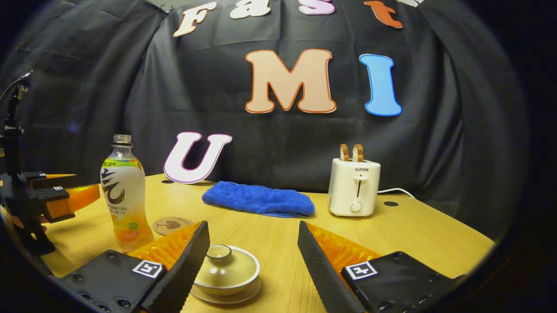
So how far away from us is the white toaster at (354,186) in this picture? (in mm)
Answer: Estimated at 435 millimeters.
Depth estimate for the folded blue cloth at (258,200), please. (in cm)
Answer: It's about 52.5 centimeters away.
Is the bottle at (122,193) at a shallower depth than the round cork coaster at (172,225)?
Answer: Yes.
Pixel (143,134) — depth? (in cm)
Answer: The camera is 86.0 centimeters from pixel (143,134).
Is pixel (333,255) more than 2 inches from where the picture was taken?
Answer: Yes.
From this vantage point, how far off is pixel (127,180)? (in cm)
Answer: About 16.3 centimeters from the camera.
